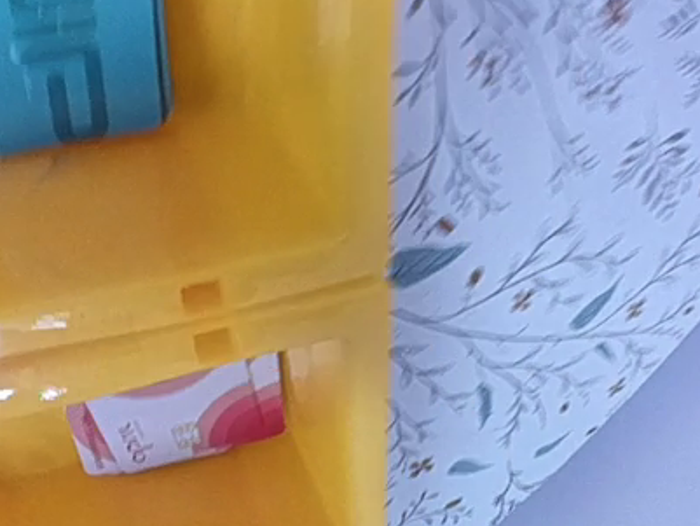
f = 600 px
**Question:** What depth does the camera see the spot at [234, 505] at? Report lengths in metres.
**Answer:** Around 0.190 metres

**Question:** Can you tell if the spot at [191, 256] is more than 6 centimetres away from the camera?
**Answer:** Yes

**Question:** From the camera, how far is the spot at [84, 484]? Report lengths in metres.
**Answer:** Around 0.193 metres

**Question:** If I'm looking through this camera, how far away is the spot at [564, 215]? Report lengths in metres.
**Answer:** Around 0.233 metres

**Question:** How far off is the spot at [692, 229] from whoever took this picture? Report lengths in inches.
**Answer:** Around 10.9 inches

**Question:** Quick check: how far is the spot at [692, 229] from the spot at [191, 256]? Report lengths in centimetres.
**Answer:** Around 27.2 centimetres

